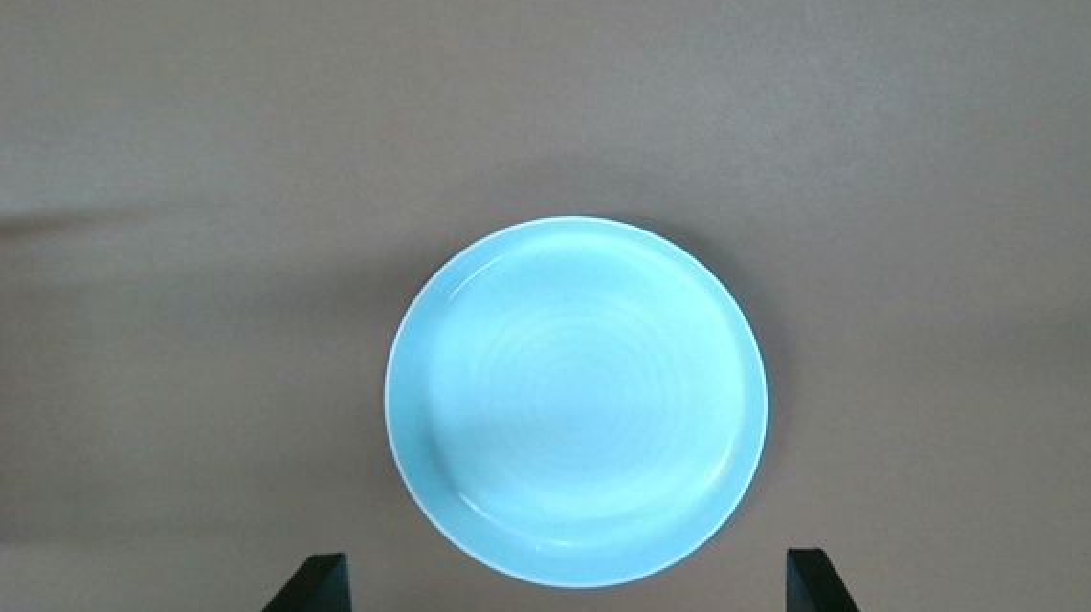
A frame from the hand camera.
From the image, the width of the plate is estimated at 7.5 inches.
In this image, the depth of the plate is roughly 15.0 inches.
